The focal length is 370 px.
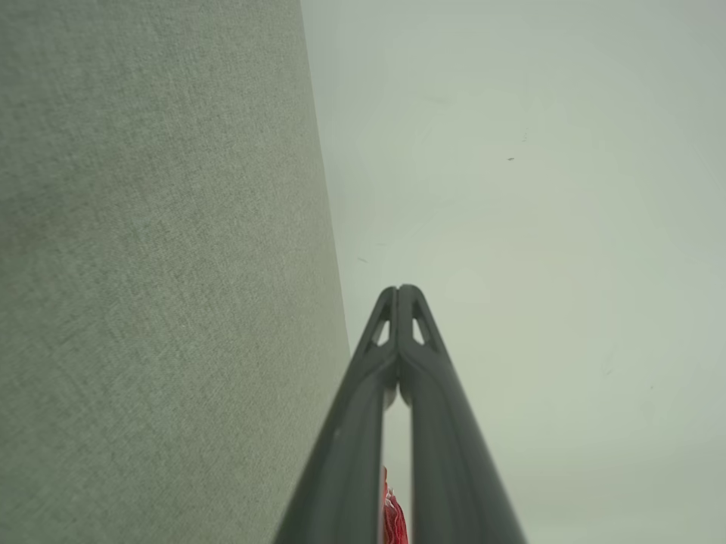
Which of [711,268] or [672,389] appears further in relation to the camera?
[672,389]

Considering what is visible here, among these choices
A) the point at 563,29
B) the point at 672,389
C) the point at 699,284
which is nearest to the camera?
the point at 563,29

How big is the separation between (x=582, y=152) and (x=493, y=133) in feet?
0.34

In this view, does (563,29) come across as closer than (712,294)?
Yes

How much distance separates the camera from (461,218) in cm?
45.4

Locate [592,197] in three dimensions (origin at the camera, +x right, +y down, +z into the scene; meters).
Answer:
(0.271, -0.089, 0.414)

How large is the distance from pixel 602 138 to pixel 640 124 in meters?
0.04

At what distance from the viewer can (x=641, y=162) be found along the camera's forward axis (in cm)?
39.4

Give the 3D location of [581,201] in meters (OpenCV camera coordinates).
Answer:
(0.259, -0.085, 0.418)

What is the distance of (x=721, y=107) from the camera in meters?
0.37

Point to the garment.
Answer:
(393, 517)

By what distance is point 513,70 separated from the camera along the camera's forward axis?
1.302ft

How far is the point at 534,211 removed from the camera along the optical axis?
43.4 centimetres

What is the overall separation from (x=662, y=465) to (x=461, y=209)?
55.4 cm

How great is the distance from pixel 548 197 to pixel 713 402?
0.42 meters

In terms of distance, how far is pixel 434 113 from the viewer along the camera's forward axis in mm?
426

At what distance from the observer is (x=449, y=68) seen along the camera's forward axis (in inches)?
16.09

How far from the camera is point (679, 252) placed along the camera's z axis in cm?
41.9
